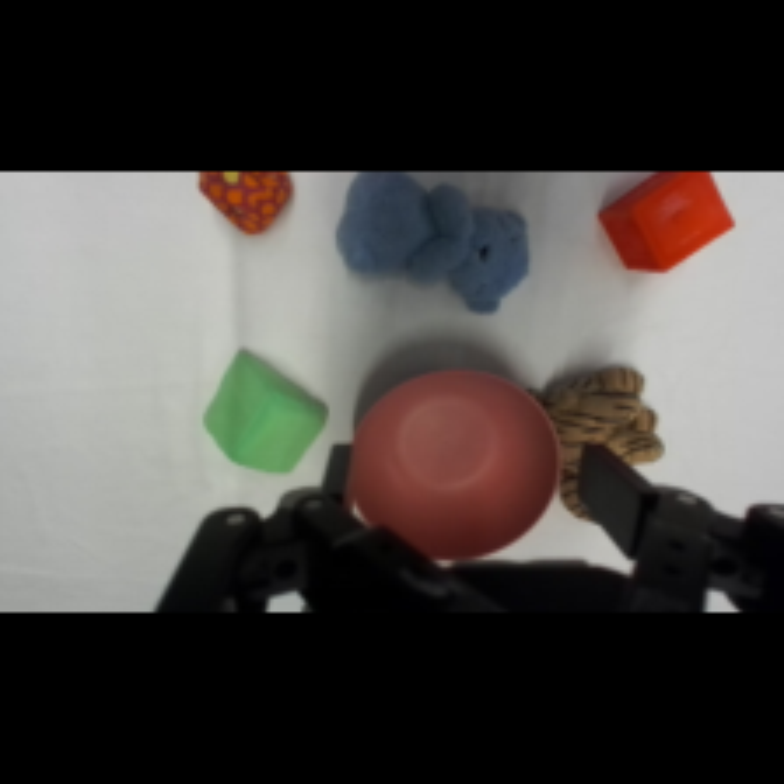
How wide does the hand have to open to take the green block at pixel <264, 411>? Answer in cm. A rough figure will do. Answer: Close to 10 centimeters.
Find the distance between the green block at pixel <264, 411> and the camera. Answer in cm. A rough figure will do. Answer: About 35 centimeters.
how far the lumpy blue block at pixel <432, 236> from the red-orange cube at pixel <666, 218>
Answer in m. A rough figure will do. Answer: Approximately 0.17 meters.
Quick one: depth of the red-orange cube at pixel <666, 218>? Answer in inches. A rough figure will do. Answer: Around 12 inches.
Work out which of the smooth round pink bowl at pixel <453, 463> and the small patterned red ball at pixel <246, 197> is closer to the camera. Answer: I'd say the small patterned red ball.
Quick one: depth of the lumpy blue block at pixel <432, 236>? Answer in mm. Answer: That's 305 millimeters.
